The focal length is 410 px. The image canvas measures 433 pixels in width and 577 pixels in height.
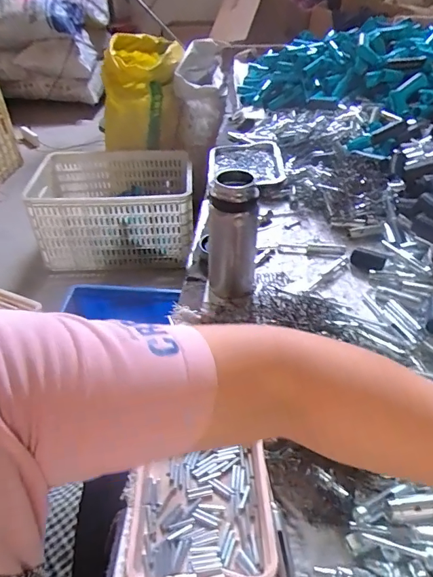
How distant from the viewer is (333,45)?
141.0cm

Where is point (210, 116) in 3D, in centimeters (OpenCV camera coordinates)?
(-2.8, -74.4, 177.5)

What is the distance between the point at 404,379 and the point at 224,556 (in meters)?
0.267

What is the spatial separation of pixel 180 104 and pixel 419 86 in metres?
1.032

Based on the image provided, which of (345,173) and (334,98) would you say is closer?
(345,173)

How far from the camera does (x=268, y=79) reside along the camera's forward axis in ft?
4.664

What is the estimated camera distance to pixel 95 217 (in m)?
1.561

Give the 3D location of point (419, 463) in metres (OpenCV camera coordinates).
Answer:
(0.147, 0.127, 0.297)

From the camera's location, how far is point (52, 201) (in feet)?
4.890

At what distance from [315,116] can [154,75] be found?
33.15 inches

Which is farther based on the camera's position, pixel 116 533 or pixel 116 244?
pixel 116 244

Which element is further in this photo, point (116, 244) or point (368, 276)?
point (116, 244)

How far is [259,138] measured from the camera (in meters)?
1.232

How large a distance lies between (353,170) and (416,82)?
408 mm

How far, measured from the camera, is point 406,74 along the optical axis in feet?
3.738

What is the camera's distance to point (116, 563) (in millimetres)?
408

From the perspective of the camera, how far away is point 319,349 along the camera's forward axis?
0.308 m

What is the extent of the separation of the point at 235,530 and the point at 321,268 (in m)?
0.492

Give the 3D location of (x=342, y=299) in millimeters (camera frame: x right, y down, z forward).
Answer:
(218, 18, 711)

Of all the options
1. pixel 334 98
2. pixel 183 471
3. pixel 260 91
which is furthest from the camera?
pixel 260 91

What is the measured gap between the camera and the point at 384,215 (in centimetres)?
87.7

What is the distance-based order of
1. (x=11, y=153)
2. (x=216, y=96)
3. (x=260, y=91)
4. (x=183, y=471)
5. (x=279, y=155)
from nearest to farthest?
1. (x=183, y=471)
2. (x=279, y=155)
3. (x=260, y=91)
4. (x=216, y=96)
5. (x=11, y=153)

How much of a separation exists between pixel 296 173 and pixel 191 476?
0.780m
